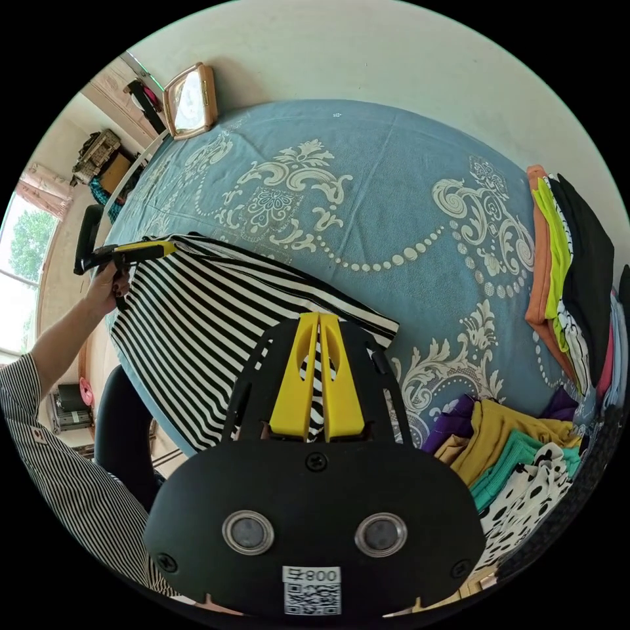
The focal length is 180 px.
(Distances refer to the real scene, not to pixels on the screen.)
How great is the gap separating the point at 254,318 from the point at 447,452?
0.329 meters

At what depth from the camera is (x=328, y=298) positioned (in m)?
0.247

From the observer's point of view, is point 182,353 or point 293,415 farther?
point 182,353

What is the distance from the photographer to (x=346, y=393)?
7.1 cm

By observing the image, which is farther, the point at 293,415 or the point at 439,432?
the point at 439,432

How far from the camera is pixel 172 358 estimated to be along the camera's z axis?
287 mm

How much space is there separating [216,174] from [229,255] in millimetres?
315

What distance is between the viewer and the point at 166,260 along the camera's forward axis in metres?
0.333

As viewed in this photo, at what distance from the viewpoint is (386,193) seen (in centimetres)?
26.0

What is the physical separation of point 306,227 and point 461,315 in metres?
0.273

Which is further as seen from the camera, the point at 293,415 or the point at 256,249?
the point at 256,249

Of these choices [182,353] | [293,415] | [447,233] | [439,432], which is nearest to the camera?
[293,415]

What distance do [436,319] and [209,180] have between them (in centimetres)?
60.6

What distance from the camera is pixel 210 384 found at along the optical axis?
263 millimetres

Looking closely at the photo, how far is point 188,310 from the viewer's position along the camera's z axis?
11.58 inches

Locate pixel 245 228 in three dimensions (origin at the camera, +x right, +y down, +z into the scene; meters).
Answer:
(-0.136, -0.170, 0.304)

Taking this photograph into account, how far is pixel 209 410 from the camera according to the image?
0.256 m

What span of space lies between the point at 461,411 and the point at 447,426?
3.2 cm

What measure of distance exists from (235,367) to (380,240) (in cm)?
29.3

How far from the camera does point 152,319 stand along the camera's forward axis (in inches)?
12.45

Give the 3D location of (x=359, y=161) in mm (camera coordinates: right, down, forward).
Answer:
(82, -310, 277)

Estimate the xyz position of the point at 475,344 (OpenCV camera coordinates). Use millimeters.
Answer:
(223, 35, 203)

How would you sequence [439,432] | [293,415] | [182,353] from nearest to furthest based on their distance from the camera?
[293,415] → [439,432] → [182,353]
